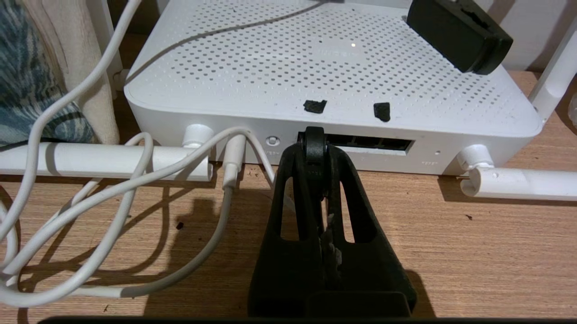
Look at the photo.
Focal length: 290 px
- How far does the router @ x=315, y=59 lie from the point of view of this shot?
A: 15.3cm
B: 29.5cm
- A
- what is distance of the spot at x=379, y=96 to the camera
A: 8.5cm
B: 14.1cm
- B
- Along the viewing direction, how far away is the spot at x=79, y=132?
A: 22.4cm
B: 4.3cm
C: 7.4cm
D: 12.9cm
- D
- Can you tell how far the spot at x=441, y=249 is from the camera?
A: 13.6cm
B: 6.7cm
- A
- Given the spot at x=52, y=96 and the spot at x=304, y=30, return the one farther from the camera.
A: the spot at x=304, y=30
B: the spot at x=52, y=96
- A
